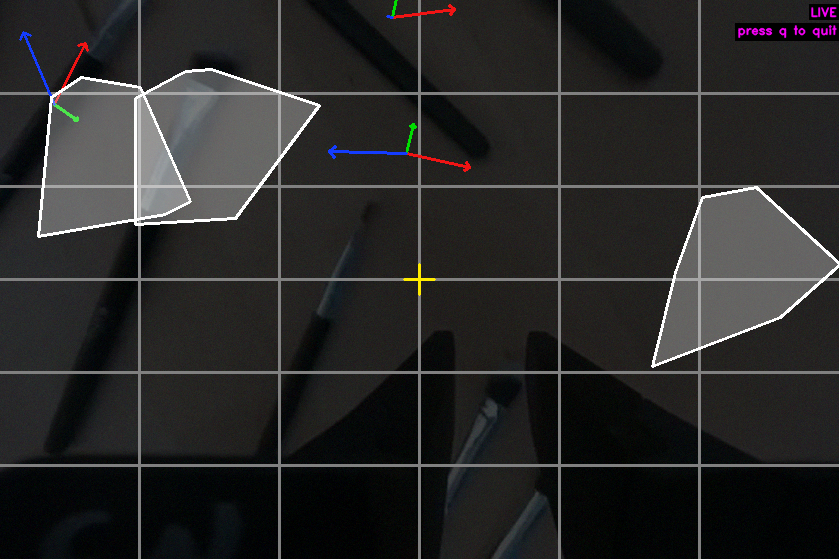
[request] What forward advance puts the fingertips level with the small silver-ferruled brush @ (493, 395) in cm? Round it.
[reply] 3
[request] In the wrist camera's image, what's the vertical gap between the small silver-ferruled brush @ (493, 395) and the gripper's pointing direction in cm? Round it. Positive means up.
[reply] -3
